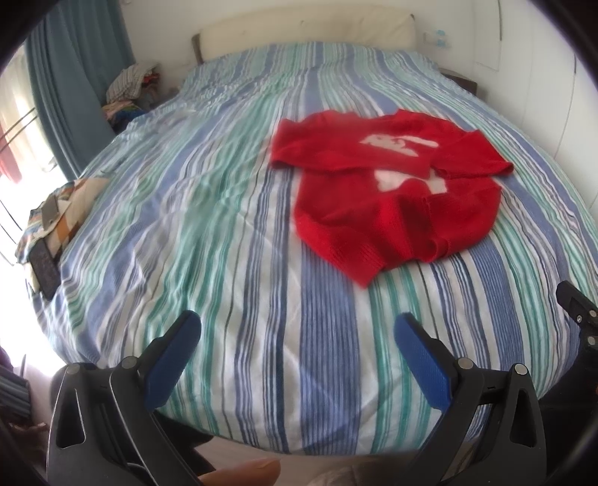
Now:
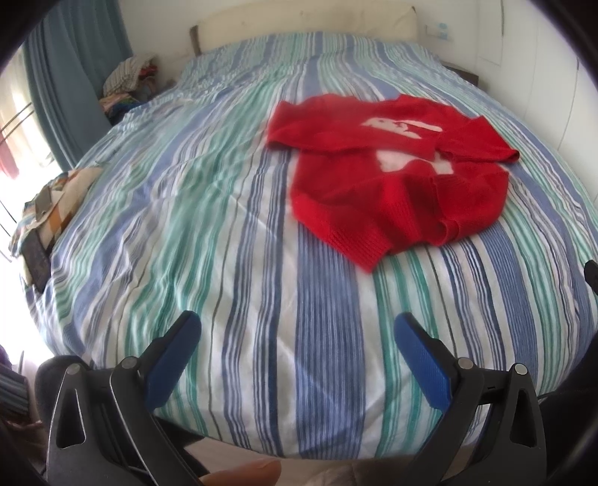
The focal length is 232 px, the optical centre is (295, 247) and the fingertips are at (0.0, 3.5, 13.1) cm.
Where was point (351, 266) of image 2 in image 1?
[349, 282]
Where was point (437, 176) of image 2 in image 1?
[430, 196]
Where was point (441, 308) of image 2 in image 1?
[430, 320]
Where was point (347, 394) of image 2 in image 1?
[345, 394]
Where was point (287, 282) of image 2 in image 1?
[292, 296]
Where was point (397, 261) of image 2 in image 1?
[390, 277]
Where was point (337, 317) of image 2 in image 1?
[336, 327]
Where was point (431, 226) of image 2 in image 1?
[422, 244]
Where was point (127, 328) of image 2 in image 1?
[143, 338]
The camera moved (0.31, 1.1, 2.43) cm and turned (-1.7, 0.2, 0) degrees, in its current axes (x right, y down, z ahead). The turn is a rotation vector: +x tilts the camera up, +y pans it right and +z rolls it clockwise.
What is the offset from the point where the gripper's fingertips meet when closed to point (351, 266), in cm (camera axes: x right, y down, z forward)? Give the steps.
Match in image 1: (349, 282)
Lens distortion: small
With the camera's turn undone = (349, 282) rotated by (1.7, -0.2, 0) degrees = (348, 275)
Parallax in y = 275 - 266 = 9 px, too small to triangulate
Estimated depth ~ 20.5 cm
Right of the camera ~ 5.1 cm
Down from the camera ~ 1.7 cm
From the fingertips = (right, down, depth) - fingertips = (5.1, 1.7, 20.5) - (0.0, 3.5, 13.1) = (5.1, -1.8, 7.4) cm
Between the fingers? no
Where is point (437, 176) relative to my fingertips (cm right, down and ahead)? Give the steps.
Match in image 1: (430, 196)
Lens distortion: too large to triangulate
Estimated depth ~ 21.9 cm
Right of the camera ~ 16.2 cm
Down from the camera ~ -8.0 cm
From the fingertips = (right, down, depth) - fingertips = (16.2, -8.0, 21.9) - (0.0, 3.5, 13.1) = (16.2, -11.5, 8.8) cm
Between the fingers? no
